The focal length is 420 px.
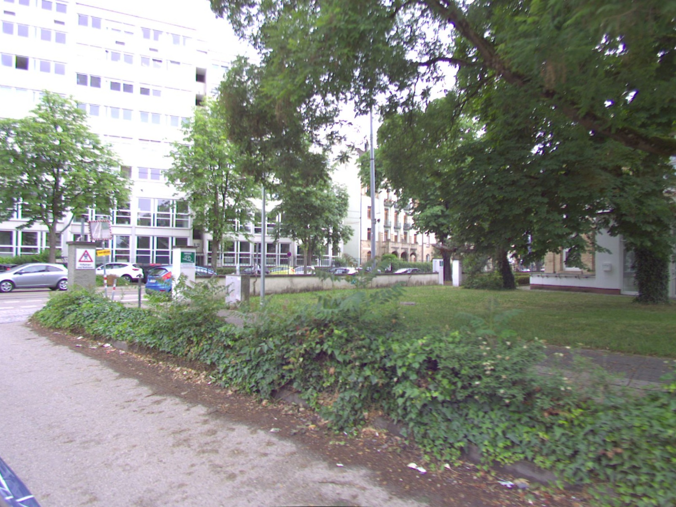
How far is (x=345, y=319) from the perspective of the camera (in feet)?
31.0

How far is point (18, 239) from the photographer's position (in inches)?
1411

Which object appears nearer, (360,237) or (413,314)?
(413,314)

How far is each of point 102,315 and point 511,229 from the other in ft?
31.6

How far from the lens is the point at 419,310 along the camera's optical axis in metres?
10.9

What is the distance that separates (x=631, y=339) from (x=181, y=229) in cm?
4216

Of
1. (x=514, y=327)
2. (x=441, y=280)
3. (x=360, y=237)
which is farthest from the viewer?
(x=360, y=237)

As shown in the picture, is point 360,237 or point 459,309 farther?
point 360,237

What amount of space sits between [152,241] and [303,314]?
3626 centimetres

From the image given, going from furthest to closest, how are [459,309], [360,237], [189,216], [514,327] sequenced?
[360,237] → [189,216] → [459,309] → [514,327]

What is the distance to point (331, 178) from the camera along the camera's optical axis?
705 centimetres

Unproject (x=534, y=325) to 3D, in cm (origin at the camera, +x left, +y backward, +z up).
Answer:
(-372, -813, -134)

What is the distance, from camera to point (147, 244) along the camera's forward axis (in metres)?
45.7

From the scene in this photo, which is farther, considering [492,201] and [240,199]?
[240,199]

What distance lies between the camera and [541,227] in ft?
35.6

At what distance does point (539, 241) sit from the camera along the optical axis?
10.6 metres

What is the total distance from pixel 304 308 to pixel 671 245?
9735 mm

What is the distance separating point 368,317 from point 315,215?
15.5 meters

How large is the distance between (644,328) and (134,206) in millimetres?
42775

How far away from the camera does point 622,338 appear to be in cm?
685

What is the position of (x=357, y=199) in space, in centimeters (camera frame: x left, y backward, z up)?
(-294, -6549, 819)

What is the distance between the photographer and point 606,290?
796 inches

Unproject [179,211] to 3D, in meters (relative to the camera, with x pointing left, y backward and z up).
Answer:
(17.98, -47.17, 4.60)
